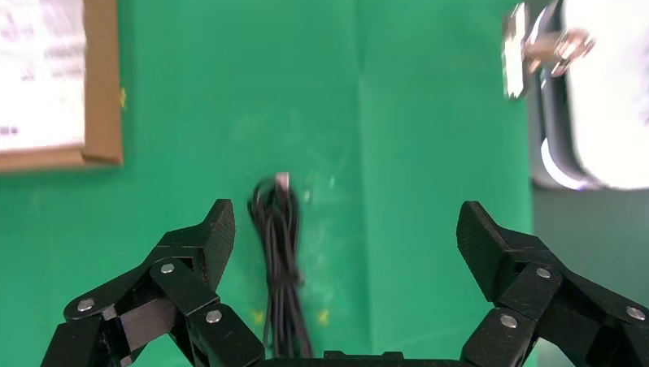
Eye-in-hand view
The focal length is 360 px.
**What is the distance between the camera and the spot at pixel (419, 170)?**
13.1 in

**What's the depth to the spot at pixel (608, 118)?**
12.4 in

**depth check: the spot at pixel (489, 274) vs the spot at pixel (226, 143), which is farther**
The spot at pixel (226, 143)

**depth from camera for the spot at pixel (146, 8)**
14.4 in

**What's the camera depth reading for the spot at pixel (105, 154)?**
13.5 in

